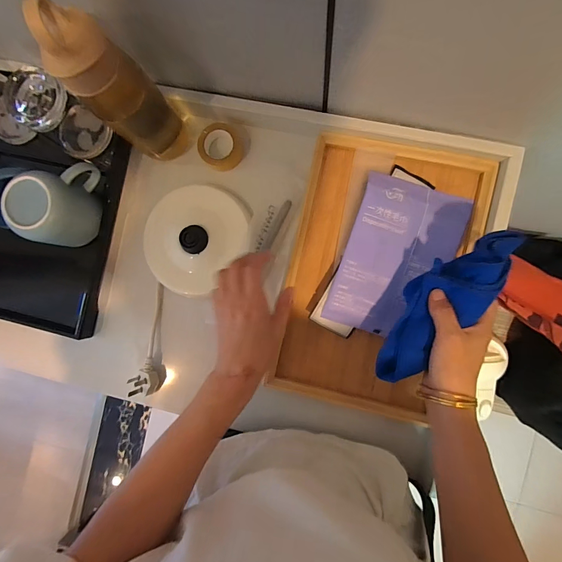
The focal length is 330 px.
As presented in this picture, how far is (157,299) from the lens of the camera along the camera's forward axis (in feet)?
1.502

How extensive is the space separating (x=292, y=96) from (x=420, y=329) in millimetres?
306

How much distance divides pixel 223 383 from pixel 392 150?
33.6 centimetres

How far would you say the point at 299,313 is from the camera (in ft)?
1.428

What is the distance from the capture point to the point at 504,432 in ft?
4.000

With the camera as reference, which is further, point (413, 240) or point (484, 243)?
point (413, 240)

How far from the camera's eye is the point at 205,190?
449 millimetres

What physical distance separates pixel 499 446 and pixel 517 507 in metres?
0.233

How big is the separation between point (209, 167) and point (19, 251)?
0.322m

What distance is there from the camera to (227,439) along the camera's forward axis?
41.5cm

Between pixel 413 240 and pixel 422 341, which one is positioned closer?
pixel 422 341

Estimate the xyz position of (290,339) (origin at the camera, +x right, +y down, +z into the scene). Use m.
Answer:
(0.013, 0.077, 0.435)

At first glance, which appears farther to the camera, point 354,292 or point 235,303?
point 354,292

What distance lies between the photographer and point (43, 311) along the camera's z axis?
526 mm

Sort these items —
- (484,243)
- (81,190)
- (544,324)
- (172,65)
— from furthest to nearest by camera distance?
(544,324)
(81,190)
(172,65)
(484,243)

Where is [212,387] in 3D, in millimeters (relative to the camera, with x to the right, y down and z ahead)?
(-66, 102, 320)

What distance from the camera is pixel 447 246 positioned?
41.2 cm

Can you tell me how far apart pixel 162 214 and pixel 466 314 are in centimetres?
38.3

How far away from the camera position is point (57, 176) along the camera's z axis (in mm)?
409

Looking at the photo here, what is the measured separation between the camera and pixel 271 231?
43.3 centimetres

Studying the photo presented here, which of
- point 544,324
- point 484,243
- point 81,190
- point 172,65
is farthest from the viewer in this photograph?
point 544,324

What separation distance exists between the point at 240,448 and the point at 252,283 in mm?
211

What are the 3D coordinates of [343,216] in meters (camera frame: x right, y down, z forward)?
(0.081, -0.084, 0.436)
